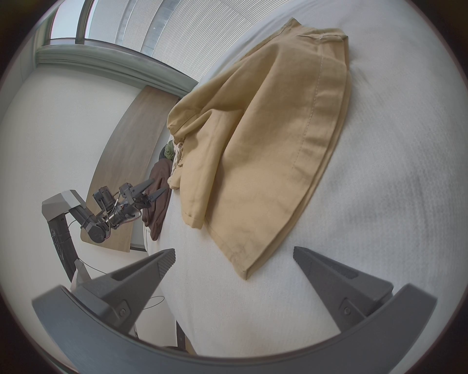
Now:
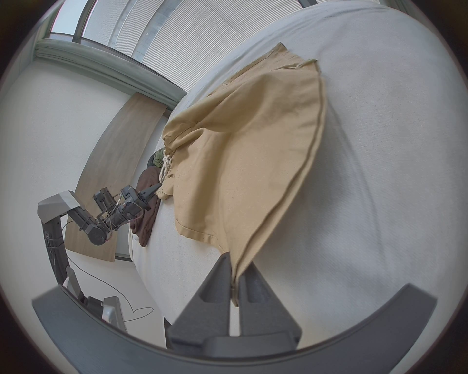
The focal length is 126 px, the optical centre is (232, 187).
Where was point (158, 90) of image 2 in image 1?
[168, 82]
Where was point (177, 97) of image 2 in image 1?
[188, 87]
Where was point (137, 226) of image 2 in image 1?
[149, 219]
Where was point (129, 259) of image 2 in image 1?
[144, 250]
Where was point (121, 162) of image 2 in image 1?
[135, 155]
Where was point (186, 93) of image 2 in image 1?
[197, 83]
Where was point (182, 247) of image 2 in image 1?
[188, 247]
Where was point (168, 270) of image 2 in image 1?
[175, 268]
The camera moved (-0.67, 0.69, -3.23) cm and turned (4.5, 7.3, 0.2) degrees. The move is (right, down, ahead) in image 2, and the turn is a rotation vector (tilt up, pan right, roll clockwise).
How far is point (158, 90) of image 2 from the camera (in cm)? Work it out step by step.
Same point in image 1: (168, 82)
Lens distortion: too large to triangulate
Depth by eye ≈ 93.7 cm
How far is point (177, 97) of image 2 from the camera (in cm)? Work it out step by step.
Same point in image 1: (188, 87)
Lens distortion: too large to triangulate
Depth by eye ≈ 105.3 cm
